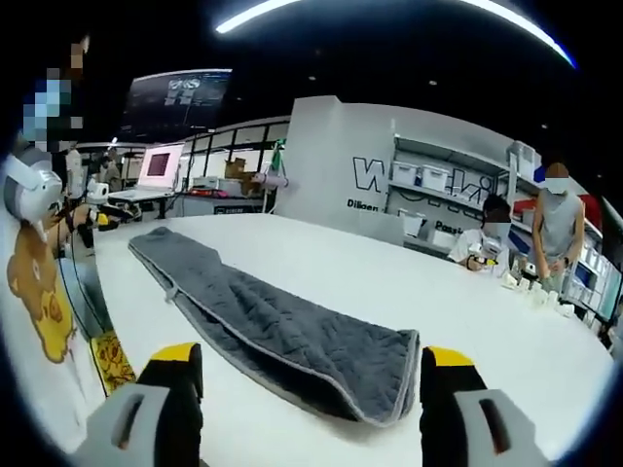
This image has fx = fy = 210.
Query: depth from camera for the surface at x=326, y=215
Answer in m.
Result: 3.006 m
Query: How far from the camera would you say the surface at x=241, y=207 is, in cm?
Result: 271.8 cm
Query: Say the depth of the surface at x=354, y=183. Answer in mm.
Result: 2761 mm
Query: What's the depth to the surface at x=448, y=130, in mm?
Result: 2014 mm
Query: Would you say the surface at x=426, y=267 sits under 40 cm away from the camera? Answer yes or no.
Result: No
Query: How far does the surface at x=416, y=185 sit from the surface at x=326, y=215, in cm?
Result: 140.7 cm
